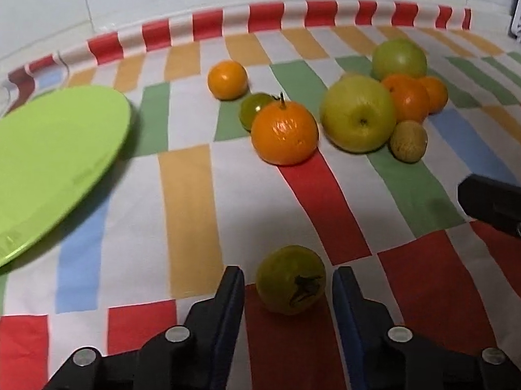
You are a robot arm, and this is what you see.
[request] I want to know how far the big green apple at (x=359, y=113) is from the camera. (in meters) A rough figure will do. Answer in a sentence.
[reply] Measured from the camera, the big green apple at (x=359, y=113) is 0.18 m away.
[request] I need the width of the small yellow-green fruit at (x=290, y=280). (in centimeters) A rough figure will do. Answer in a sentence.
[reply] The true width of the small yellow-green fruit at (x=290, y=280) is 3 cm.
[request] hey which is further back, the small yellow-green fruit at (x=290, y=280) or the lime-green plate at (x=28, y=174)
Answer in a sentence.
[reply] Of the small yellow-green fruit at (x=290, y=280) and the lime-green plate at (x=28, y=174), the one sitting further away is the lime-green plate.
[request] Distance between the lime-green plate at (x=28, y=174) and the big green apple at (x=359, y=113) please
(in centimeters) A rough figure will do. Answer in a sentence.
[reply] The estimated distance from the big green apple at (x=359, y=113) to the lime-green plate at (x=28, y=174) is 25 cm.
